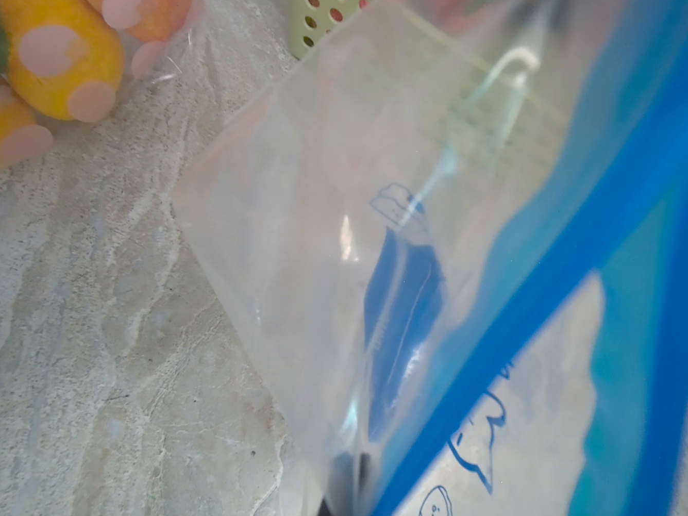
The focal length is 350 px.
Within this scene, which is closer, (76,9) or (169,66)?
(76,9)

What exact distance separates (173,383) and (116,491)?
0.058 m

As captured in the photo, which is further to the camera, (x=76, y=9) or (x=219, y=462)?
(x=219, y=462)

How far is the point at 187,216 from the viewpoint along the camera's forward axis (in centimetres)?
22.0

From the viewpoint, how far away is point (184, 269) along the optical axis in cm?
21.4

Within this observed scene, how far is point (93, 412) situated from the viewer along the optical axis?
192 millimetres

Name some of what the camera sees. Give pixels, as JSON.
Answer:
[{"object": "clear zip-top bag", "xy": [338, 171]}]

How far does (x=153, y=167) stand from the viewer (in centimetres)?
22.1

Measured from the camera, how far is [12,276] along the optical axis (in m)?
0.195

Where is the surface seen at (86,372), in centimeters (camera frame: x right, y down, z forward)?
(-14.2, 6.0, 19.4)

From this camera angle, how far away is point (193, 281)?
214 millimetres

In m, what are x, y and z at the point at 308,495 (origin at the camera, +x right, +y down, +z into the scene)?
(-0.021, 0.136, 0.207)

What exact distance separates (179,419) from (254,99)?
0.196 m

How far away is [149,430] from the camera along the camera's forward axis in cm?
19.6

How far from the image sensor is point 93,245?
0.676ft

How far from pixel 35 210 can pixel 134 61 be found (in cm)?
9.6

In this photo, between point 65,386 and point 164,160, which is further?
point 164,160

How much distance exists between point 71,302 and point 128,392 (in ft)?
0.186
